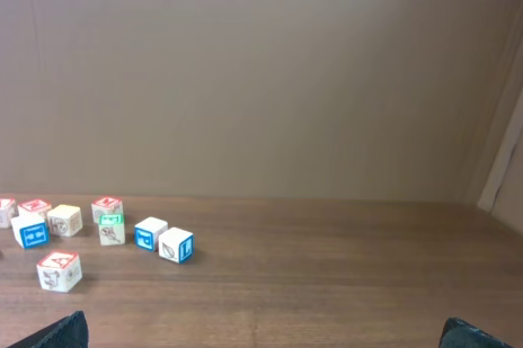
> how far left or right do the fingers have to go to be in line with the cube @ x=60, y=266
0.210 m to the left
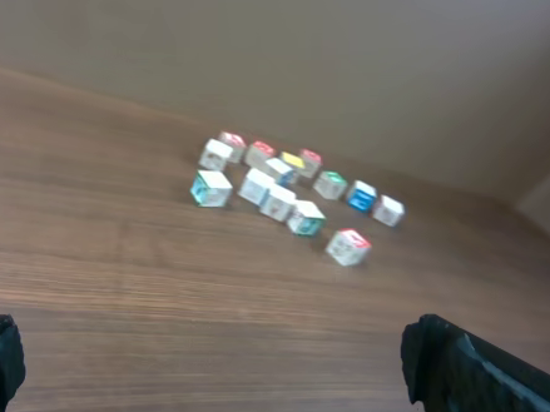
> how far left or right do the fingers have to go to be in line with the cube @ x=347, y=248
0.145 m to the right
